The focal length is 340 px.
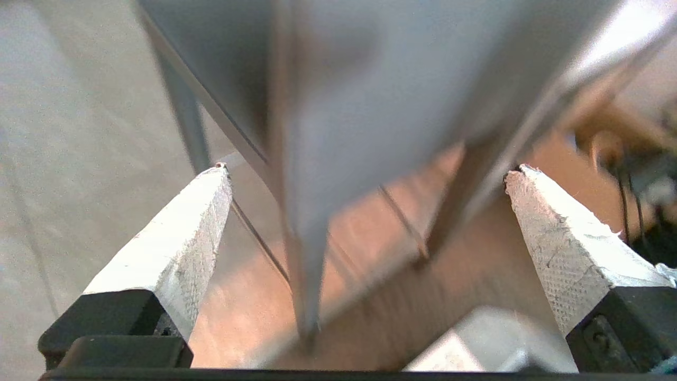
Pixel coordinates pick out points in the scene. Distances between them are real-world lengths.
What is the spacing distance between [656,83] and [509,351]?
88.9cm

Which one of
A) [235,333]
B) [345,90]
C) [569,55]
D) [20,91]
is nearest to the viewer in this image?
[345,90]

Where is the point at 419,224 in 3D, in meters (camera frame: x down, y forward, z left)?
(0.091, 1.028, -0.238)

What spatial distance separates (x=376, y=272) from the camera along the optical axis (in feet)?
3.02

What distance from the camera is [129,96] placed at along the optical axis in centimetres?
118.2

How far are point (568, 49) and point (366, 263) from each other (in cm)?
67.8

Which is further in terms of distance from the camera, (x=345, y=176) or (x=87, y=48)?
(x=87, y=48)

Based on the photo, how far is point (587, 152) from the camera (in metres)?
0.98

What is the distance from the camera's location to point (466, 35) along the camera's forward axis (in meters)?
0.24

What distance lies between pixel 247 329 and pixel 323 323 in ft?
0.59

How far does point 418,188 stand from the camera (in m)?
1.11

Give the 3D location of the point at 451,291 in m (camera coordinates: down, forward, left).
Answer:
(0.263, 0.915, -0.299)

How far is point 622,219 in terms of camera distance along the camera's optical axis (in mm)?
844

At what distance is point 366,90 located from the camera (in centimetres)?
22.2

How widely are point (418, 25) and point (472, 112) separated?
0.18 m

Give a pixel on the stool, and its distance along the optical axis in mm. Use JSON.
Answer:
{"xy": [369, 80], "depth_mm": 216}

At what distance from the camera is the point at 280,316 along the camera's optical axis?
0.82 meters

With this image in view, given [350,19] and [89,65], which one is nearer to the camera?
[350,19]
